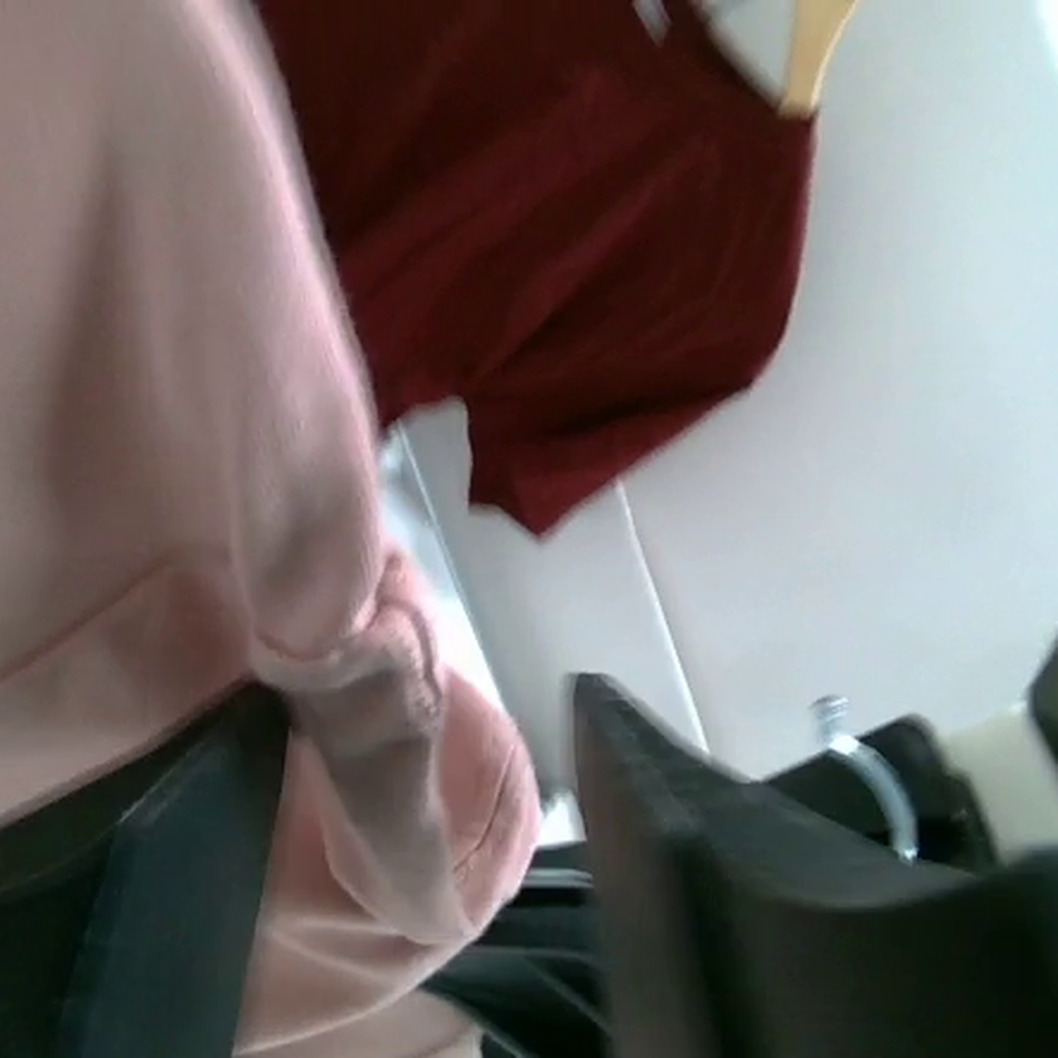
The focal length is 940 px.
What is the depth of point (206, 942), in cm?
9.9
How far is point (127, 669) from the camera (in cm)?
14.9
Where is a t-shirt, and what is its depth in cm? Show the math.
Pixel: (562, 197)
Opposite edges: (344, 283), (813, 145)
Size in the image = √((813 − 344)² + (283 − 145)²) = 489 px
Physical size ≈ 29.9 cm
Depth = focal length × physical size ÷ size in the image = 940 × 29.9 ÷ 489 = 57.5 cm
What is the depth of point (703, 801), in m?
0.090
